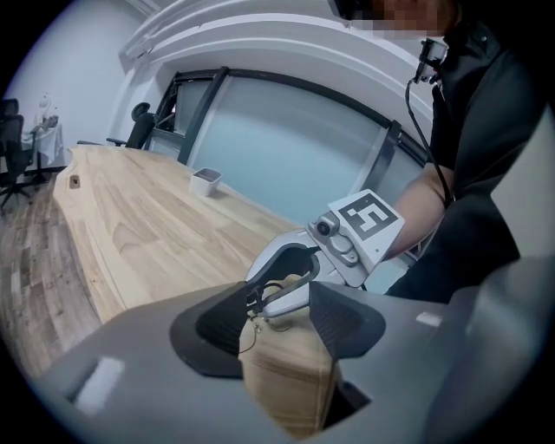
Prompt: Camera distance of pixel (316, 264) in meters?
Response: 0.147m

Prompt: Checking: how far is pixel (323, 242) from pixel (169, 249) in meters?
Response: 0.252m

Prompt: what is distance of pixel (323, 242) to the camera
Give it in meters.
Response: 0.160m

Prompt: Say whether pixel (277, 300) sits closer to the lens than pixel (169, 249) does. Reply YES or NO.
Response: YES

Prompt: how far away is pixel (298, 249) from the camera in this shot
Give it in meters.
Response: 0.169m

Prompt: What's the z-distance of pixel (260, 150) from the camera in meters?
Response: 1.084m

